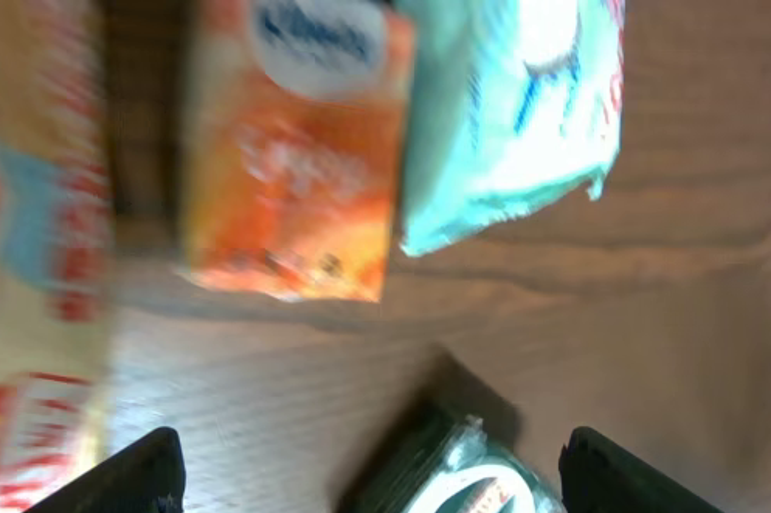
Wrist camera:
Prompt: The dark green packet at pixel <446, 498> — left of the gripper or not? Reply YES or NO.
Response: NO

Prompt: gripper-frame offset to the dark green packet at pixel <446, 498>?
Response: 2.7 cm to the right, then 6.9 cm down, then 5.0 cm forward

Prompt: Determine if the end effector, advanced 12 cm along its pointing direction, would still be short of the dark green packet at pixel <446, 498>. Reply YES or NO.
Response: NO

